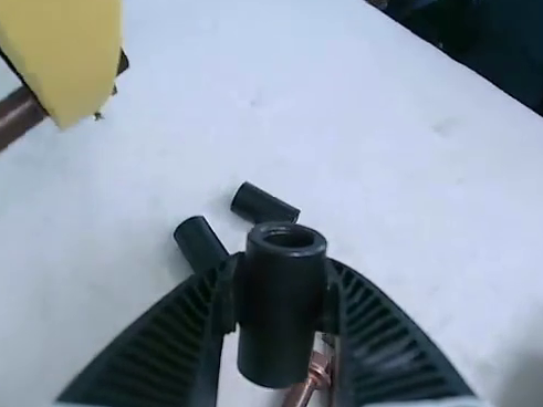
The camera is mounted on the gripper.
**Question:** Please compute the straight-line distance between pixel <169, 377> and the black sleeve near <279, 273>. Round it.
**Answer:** approx 4 centimetres

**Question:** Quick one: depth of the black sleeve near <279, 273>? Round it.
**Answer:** 12 centimetres, roughly.

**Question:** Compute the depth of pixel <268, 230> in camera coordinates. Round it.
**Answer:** 13 centimetres, roughly.

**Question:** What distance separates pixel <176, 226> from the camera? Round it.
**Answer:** Estimated at 26 centimetres.

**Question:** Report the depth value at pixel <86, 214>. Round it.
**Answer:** Maybe 26 centimetres.

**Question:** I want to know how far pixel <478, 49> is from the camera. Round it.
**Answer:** About 65 centimetres.

